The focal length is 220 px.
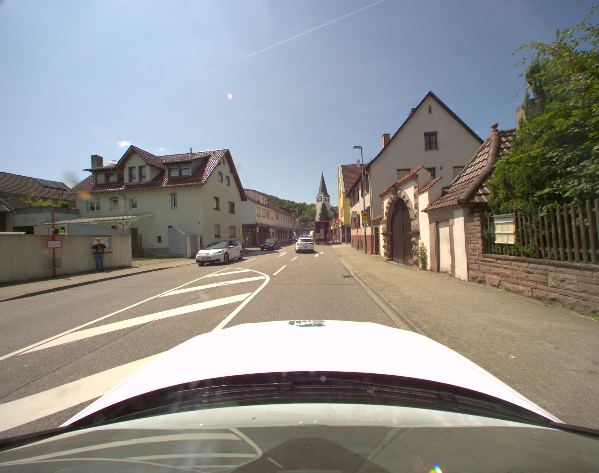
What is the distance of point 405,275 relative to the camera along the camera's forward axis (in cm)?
786

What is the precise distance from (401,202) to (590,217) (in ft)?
26.8

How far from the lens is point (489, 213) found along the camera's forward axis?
18.6 feet

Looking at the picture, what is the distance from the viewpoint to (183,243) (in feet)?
63.5

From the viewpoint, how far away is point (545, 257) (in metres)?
4.33

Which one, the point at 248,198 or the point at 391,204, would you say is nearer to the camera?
the point at 391,204

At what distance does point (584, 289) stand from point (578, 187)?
5.45 feet

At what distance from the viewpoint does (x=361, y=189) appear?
2066 centimetres

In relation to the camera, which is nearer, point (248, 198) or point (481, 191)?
point (481, 191)

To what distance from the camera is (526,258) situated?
15.0ft

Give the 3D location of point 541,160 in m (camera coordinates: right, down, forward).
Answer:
(4.72, -1.46, 4.45)

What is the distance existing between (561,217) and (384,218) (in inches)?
388

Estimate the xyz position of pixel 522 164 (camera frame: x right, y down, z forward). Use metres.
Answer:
(4.54, -1.45, 4.65)

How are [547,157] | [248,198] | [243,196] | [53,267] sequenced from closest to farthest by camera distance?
[547,157]
[53,267]
[243,196]
[248,198]

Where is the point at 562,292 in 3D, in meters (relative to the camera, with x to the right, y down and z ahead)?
(4.53, 0.98, 3.92)

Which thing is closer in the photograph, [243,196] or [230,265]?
[230,265]

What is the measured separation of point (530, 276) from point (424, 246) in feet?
14.1

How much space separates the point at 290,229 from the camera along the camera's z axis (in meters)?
57.6

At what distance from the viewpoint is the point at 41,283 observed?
8.76 m

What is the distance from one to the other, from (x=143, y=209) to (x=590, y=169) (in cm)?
2790

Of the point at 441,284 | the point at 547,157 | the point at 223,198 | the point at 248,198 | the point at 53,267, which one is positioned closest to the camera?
the point at 547,157

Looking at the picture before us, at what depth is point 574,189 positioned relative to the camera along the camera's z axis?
12.4 feet

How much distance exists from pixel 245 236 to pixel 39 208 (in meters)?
21.5
